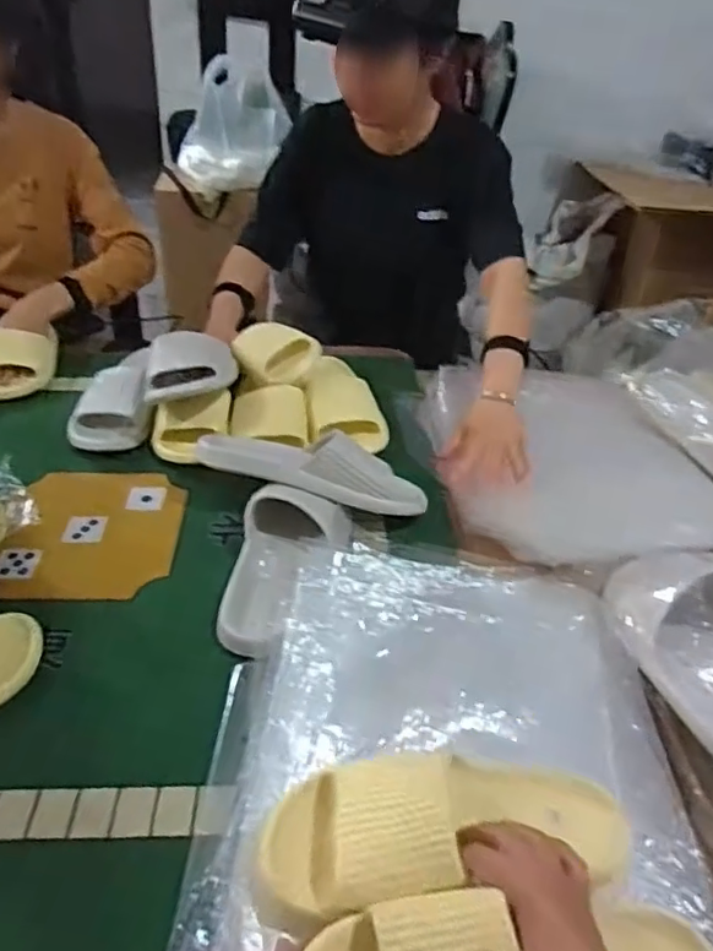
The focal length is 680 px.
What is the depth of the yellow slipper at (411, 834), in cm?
48.2
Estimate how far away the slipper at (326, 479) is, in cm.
79.3
